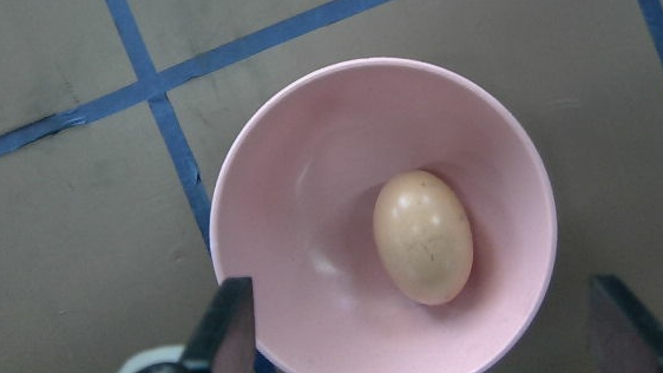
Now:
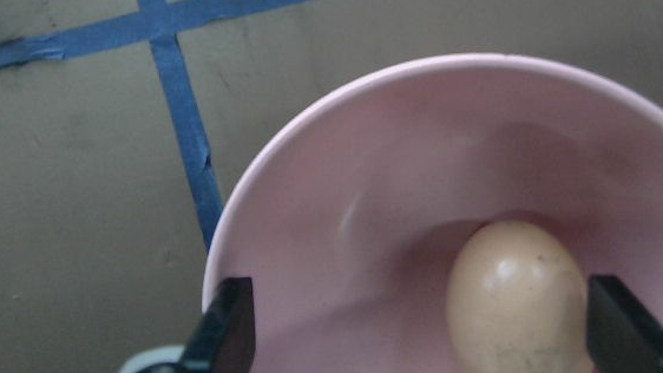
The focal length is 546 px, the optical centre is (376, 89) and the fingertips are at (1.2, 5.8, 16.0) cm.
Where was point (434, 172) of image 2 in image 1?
[353, 153]
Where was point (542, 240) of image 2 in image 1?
[424, 176]
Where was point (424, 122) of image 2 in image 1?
[338, 117]
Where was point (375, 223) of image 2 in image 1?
[322, 197]
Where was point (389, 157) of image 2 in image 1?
[321, 148]
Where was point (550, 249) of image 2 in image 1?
[429, 179]
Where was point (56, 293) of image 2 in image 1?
[94, 301]
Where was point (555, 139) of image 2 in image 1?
[424, 114]
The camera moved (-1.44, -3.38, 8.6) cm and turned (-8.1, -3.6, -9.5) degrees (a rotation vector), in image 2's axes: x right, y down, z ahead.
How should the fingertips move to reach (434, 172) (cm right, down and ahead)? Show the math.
Same point in image 1: (353, 153)
Lens distortion: small
With the camera's turn undone = (353, 153) rotated by (8.1, 3.6, 9.5) degrees = (383, 74)
Parallax in y = 74 - 172 = -98 px
Pixels from centre = 74 - 89 = -15 px
Depth = (focal length * move down - pixels from centre * move ahead) / parallax = (546 * (-3.38) - (-15) * 8.6) / (-98) = (-1845.48 - (-129)) / (-98) = -1716.48 / (-98) = 17.5 cm
Right of the camera = (x - centre x) * depth / focal length = (434 - 376) * 17.5 / 546 = 1.9 cm
Down from the camera = (y - centre y) * depth / focal length = (172 - 89) * 17.5 / 546 = 2.7 cm
From the fingertips = (right, down, depth) - fingertips = (1.9, 2.7, 17.5) - (1.2, 5.8, 16.0) = (0.7, -3.1, 1.5) cm
Would the fingertips close on that exact spot? no
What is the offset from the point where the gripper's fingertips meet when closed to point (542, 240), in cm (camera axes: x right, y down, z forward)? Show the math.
Same point in image 1: (424, 176)
Lens distortion: small
With the camera's turn undone = (424, 176) rotated by (8.1, 3.6, 9.5) degrees = (449, 108)
Parallax in y = 108 - 240 = -132 px
Pixels from centre = 108 - 89 = 19 px
Depth = (focal length * move down - pixels from centre * move ahead) / parallax = (546 * (-3.38) - 19 * 8.6) / (-132) = (-1845.48 - 163.4) / (-132) = -2008.88 / (-132) = 15.2 cm
Right of the camera = (x - centre x) * depth / focal length = (542 - 376) * 15.2 / 546 = 4.6 cm
Down from the camera = (y - centre y) * depth / focal length = (240 - 89) * 15.2 / 546 = 4.2 cm
From the fingertips = (right, down, depth) - fingertips = (4.6, 4.2, 15.2) - (1.2, 5.8, 16.0) = (3.4, -1.6, -0.8) cm
Would the fingertips close on that exact spot? maybe
